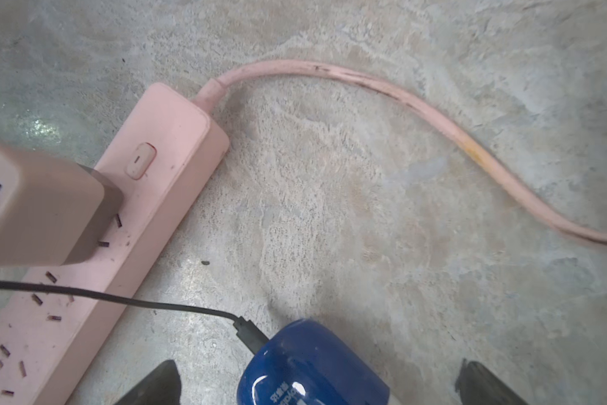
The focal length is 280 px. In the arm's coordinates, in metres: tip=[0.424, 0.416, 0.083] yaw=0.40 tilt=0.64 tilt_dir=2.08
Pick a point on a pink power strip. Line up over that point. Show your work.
Pink power strip: pixel (43, 341)
Spot straight below the gripper: (324, 352)
Gap right in the image ≈ -0.145 m
Gap up in the image ≈ -0.003 m
Image right, in the arm's axes = (cos(yaw), sin(yaw)) = (cos(0.40), sin(0.40)) = (0.921, 0.389)
Image up, in the arm's axes = (-sin(yaw), cos(yaw)) = (-0.389, 0.921)
Move = gap right * image right + gap up * image up = -0.145 * (0.921, 0.389) + (-0.003) * (-0.389, 0.921) = (-0.132, -0.059) m
New position = tip + move = (0.424, 0.416) + (-0.132, -0.059) = (0.292, 0.357) m
Distance to move = sqrt((-0.132)^2 + (-0.059)^2) = 0.145 m
Already lined up (within 0.02 m)? 0.145 >= 0.02, so no
